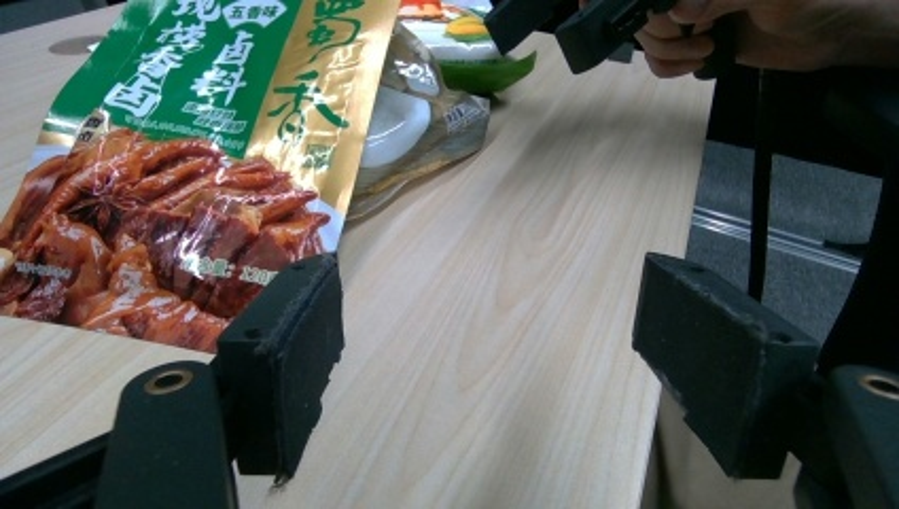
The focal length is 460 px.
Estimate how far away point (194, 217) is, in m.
0.203
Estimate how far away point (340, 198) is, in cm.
21.4
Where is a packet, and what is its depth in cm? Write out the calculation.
Pixel: (185, 191)
Opposite edges: (45, 119), (350, 194)
Span in the image = sqrt((350 - 45)^2 + (194 - 119)^2) = 314 px
Physical span: about 15.7 cm
Distance from the camera = focal length * physical span / span in the image = 460 * 15.7 / 314 = 23.0 cm
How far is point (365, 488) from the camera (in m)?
0.145
